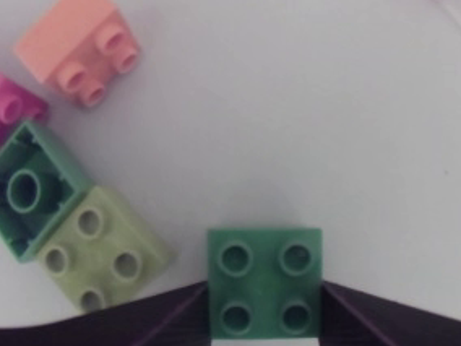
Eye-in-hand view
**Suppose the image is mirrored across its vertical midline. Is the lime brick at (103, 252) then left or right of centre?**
right

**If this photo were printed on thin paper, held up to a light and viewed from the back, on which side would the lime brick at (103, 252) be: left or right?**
right

